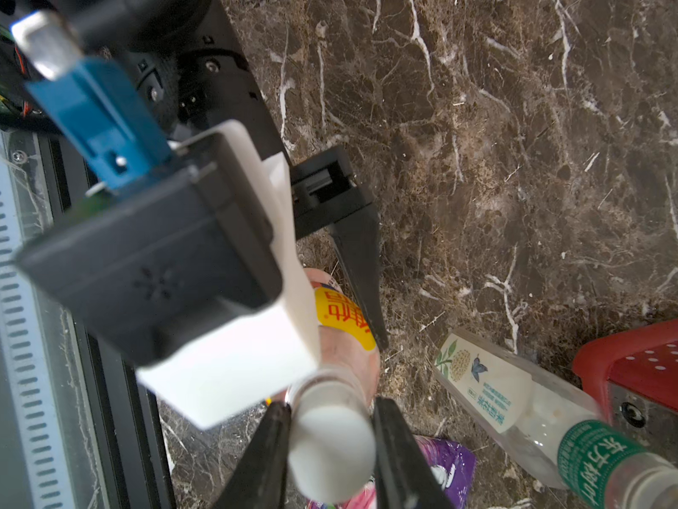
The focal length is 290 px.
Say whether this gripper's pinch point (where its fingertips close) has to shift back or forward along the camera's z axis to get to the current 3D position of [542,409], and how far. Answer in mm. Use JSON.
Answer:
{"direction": "forward", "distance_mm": 88}

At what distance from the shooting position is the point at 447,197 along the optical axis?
31.6 cm

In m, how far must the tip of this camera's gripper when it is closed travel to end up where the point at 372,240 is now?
0.069

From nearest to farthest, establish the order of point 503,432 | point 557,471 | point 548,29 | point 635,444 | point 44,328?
point 635,444
point 557,471
point 503,432
point 44,328
point 548,29

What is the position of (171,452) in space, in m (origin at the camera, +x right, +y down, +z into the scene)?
(-0.176, 0.193, 0.295)

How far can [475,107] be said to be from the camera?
1.039ft

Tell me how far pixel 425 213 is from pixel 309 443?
26.8 cm

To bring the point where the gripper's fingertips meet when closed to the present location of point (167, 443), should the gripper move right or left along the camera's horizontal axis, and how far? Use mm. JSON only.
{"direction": "left", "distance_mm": 178}

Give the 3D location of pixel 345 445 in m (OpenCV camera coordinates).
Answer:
(0.002, 0.054, 0.086)

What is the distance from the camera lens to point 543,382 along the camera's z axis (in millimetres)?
192

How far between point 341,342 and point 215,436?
26.0 centimetres

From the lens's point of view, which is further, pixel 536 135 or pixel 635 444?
pixel 536 135

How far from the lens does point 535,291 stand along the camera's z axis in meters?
0.326

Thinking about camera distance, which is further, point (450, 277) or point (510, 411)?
point (450, 277)

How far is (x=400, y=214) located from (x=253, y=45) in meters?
0.227

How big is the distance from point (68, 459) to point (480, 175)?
512mm

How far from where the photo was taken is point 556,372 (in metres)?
0.330

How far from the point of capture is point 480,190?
31.9cm

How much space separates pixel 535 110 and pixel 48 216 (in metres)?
0.525

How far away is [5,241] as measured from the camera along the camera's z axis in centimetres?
27.4

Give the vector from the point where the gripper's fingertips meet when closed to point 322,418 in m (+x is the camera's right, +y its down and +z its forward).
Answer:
(-0.003, -0.004, -0.009)

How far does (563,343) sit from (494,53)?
0.314m

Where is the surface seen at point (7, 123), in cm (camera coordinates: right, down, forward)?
(-32.3, -11.8, 26.8)

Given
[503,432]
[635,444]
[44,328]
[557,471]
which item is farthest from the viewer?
[44,328]

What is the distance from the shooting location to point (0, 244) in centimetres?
27.3

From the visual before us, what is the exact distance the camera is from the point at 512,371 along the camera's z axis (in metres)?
0.214

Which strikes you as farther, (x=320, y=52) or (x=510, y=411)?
(x=320, y=52)
